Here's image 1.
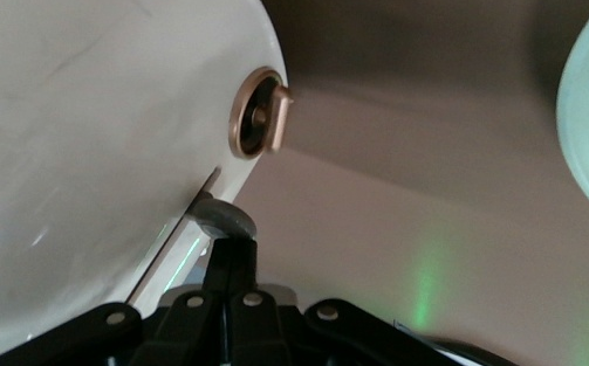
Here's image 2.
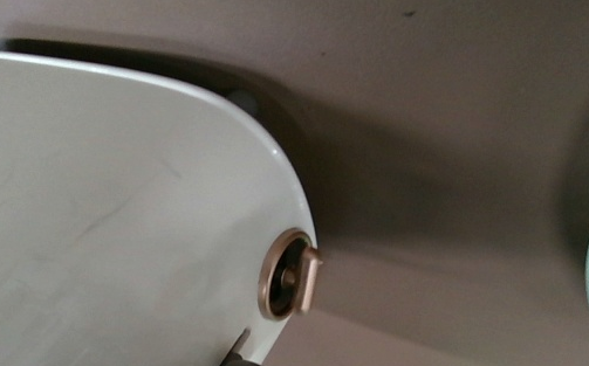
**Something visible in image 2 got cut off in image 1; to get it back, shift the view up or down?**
up

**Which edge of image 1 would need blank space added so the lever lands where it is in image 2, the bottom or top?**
top

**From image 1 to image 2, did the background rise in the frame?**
no

